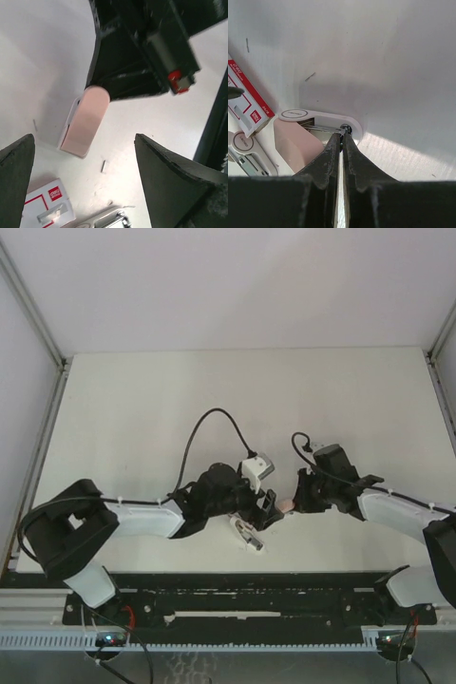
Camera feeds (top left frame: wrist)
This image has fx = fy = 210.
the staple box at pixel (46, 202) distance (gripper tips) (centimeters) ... 7.2
